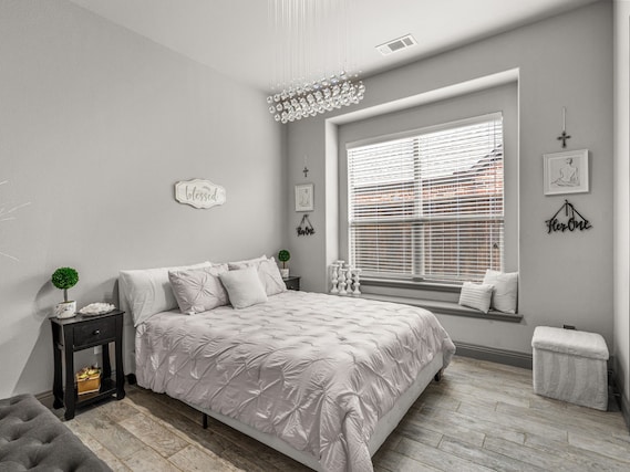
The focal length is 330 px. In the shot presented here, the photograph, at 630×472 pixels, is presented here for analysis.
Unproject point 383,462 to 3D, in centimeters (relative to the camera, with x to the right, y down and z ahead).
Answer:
(39, 129, 189)

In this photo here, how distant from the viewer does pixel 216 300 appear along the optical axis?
3.06 meters

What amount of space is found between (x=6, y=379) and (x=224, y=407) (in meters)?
1.69

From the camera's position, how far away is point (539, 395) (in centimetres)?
264

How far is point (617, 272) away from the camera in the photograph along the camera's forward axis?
2655mm

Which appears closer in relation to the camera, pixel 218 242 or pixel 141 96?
pixel 141 96

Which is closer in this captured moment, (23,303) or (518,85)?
(23,303)

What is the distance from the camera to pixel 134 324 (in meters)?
2.78

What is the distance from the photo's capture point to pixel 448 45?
3.43 meters

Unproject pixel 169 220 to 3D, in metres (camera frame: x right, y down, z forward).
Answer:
(-1.50, -0.16, 3.41)

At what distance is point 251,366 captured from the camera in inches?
77.2

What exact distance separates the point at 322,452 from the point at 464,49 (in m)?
3.80

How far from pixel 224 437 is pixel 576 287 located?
3096 mm

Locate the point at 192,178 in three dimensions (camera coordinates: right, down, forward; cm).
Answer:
(-135, -63, 363)

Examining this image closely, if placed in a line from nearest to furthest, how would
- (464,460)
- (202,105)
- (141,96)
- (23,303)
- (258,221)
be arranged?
(464,460), (23,303), (141,96), (202,105), (258,221)

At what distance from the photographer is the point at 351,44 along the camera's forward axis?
11.0 feet

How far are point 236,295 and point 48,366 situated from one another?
1517 mm

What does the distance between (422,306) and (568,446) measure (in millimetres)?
1781

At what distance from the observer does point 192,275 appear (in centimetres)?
302

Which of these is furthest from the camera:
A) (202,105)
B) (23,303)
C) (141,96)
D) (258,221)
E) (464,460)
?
(258,221)

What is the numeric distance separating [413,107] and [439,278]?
2.10 m

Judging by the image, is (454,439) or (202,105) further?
(202,105)

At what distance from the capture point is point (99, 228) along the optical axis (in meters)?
2.86
